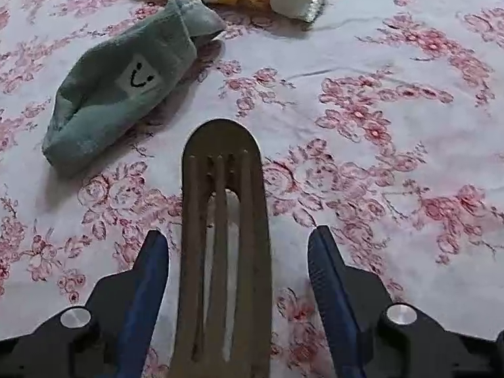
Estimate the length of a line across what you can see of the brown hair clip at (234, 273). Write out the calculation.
Actual size ≈ 2.7 cm
Endpoints: (179, 269), (271, 276)
Size in the image = √((271 - 179)² + (276 - 269)²) = 92 px
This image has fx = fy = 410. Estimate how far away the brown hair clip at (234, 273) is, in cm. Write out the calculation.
Depth = focal length · actual size / size in the image = 410 · 2.7 / 92 = 12.0 cm
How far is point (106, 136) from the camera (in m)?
0.177
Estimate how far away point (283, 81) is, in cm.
18.8
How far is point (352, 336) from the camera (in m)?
0.071
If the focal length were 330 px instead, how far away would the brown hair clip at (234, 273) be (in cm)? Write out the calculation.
Depth = focal length · actual size / size in the image = 330 · 2.7 / 92 = 9.7 cm
